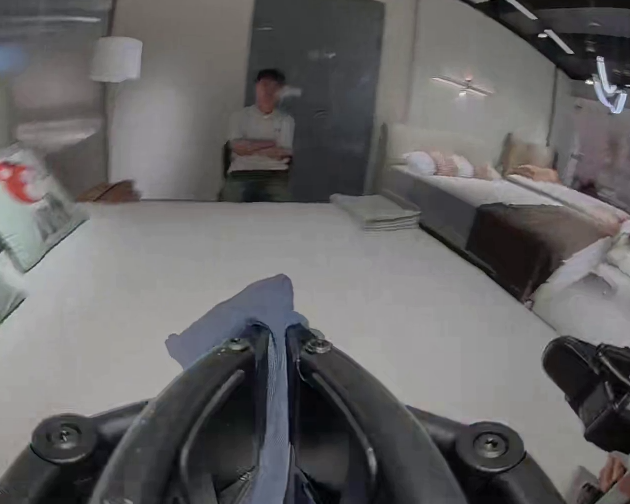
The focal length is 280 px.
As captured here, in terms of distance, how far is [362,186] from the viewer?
318.5 cm

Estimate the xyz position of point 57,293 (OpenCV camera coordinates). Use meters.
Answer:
(-0.630, 0.134, 0.509)

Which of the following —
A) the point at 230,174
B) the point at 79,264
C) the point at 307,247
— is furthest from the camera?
the point at 230,174

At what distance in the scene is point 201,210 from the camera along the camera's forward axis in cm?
111.7

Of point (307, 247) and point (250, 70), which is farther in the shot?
point (250, 70)

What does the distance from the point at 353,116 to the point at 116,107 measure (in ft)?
7.856

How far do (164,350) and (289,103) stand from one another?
258.6 centimetres

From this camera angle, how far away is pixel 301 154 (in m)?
2.771

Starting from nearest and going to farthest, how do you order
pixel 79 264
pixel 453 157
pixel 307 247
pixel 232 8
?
pixel 79 264 < pixel 307 247 < pixel 232 8 < pixel 453 157

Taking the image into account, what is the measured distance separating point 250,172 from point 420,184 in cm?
162.8

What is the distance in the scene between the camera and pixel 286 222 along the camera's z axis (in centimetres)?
111.7

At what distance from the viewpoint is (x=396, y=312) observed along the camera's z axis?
0.690 metres

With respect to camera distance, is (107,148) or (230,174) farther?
(107,148)

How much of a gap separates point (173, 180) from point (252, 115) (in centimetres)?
121.1

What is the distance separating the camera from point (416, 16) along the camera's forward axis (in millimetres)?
2371

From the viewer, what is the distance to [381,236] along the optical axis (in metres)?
1.099

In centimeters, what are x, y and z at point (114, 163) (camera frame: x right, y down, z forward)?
(-186.5, -77.1, 210.5)

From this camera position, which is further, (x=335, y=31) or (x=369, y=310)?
(x=335, y=31)

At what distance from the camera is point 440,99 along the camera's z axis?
9.722 feet

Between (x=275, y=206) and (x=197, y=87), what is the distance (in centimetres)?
174.3

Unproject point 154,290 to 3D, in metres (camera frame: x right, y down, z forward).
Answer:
(-0.390, 0.106, 0.625)

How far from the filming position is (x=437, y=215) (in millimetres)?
2263

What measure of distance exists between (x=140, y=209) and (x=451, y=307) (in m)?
1.197
